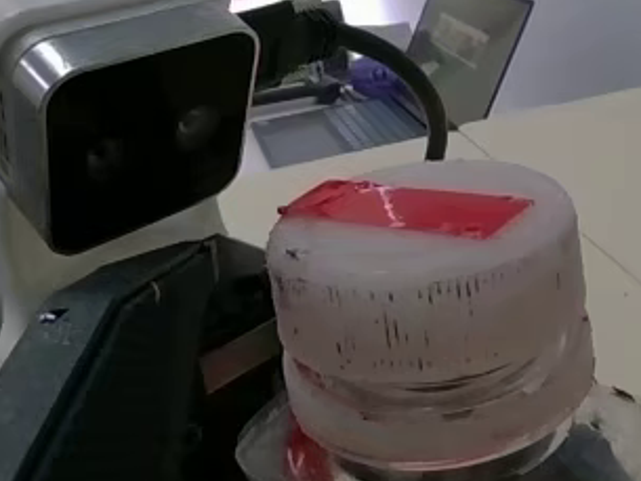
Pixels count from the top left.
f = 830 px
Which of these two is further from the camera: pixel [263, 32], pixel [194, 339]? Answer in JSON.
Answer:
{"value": "pixel [263, 32]"}
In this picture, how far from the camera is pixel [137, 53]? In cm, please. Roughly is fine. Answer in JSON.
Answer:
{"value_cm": 13}
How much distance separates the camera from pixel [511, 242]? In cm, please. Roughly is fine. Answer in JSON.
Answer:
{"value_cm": 8}
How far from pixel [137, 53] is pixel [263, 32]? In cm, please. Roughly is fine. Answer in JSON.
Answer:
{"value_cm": 4}
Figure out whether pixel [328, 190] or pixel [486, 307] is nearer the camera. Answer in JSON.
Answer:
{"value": "pixel [486, 307]"}
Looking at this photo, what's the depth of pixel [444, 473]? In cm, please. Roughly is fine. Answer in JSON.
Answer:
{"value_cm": 9}
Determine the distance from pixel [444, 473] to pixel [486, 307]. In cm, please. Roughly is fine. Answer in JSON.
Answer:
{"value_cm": 2}
